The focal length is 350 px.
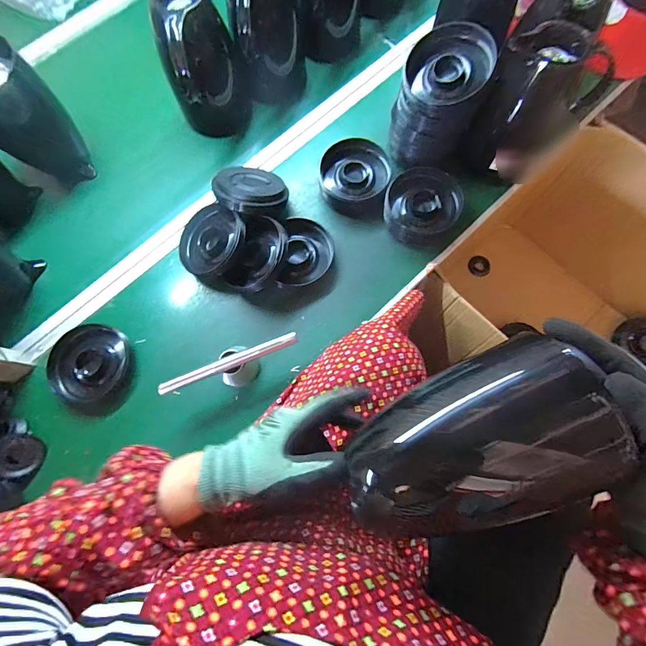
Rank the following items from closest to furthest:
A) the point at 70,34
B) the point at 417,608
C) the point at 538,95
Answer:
the point at 417,608
the point at 538,95
the point at 70,34

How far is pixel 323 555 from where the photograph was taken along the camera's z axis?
0.299 metres

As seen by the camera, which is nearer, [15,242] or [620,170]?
[15,242]

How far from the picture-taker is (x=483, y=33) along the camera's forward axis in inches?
18.52

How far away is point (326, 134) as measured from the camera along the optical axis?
2.178 feet

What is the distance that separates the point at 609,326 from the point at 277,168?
3.128ft

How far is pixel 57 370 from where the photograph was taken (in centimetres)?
54.3

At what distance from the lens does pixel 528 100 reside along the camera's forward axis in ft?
1.666

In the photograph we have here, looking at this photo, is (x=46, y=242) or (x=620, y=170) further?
(x=620, y=170)

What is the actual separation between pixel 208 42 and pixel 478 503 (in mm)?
728

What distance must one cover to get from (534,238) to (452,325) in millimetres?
693

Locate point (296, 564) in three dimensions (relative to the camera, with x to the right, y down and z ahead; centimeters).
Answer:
(-2.1, 18.7, 27.1)

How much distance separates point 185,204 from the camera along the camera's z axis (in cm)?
64.0

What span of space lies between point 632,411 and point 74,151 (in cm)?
85.6

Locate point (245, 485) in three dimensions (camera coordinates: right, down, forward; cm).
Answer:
(-6.6, 13.7, 29.6)

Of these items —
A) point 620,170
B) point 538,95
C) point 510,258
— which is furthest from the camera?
point 510,258

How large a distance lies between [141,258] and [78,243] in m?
0.120

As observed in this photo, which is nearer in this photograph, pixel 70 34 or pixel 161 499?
pixel 161 499

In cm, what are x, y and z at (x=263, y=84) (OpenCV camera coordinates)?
(-11.0, -44.1, 64.7)

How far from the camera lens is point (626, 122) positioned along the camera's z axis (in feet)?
4.986

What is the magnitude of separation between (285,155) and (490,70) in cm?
35.2

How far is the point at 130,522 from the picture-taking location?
273 mm

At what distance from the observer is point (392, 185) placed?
58.3cm
